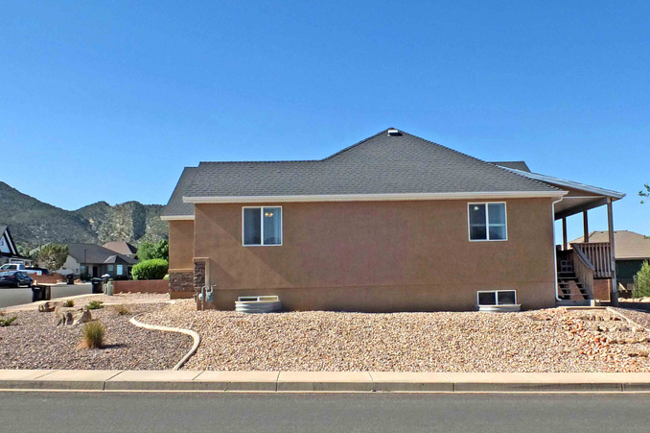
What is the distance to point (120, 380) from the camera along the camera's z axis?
11224 millimetres

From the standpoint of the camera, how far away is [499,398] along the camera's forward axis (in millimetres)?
10089

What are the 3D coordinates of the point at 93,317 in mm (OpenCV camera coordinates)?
(-7062, 3092, 19852)

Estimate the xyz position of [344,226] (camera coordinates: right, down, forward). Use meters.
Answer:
(0.62, 0.30, 19.73)

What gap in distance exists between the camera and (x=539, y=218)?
19345 millimetres

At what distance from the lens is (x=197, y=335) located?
15.2 m

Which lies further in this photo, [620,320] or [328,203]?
[328,203]

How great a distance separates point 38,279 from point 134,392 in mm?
54455

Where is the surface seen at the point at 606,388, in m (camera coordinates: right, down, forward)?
(4.99, 3.04, 10.88)

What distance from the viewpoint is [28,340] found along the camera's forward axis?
15.8 m

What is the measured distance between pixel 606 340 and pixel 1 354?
13.6 metres

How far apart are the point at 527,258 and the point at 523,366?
6789 millimetres

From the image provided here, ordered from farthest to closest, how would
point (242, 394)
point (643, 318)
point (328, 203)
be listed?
point (328, 203) > point (643, 318) > point (242, 394)

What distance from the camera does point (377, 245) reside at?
64.3 ft

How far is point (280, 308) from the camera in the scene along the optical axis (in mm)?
19484

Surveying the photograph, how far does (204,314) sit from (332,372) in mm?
7110

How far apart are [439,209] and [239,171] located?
7.13 metres

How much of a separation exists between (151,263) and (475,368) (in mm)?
31289

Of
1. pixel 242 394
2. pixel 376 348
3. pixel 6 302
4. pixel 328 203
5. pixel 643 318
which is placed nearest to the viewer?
pixel 242 394

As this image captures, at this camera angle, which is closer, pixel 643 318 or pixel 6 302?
pixel 643 318

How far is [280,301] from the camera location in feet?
64.2

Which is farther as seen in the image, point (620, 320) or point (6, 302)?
point (6, 302)

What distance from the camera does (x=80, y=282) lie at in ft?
219
